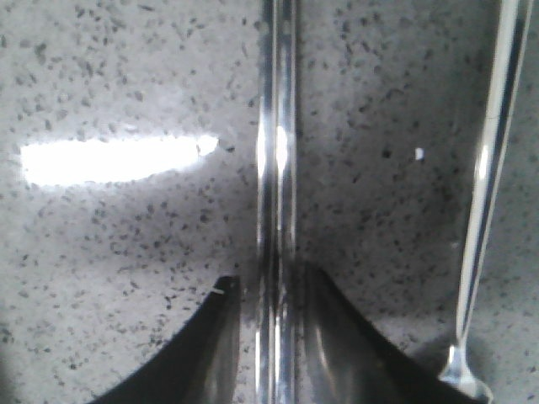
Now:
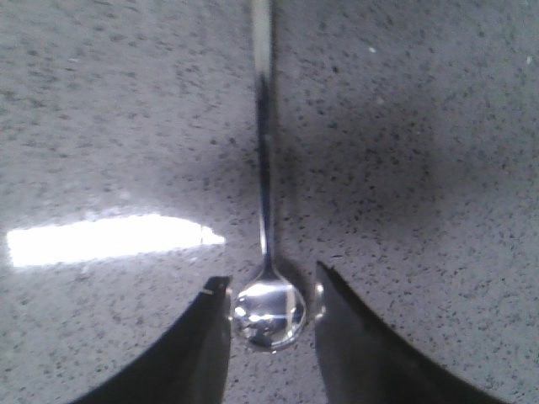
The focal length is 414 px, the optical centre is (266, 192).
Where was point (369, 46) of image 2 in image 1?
out of view
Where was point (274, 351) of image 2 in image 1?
out of view
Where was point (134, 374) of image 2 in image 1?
on the gripper
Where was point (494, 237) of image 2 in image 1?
out of view
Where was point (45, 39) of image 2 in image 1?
out of view
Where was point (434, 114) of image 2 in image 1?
out of view
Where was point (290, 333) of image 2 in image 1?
out of view
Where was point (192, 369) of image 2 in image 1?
on the gripper
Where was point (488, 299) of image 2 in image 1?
out of view
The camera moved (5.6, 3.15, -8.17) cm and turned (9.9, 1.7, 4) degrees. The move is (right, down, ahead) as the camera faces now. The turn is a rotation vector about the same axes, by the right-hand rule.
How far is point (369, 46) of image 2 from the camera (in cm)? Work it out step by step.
In image 1: out of view, so can't triangulate
Depth by eye ≈ 19.7 cm
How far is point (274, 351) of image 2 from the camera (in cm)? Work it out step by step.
In image 1: out of view, so can't triangulate
Depth by eye ≈ 21.6 cm
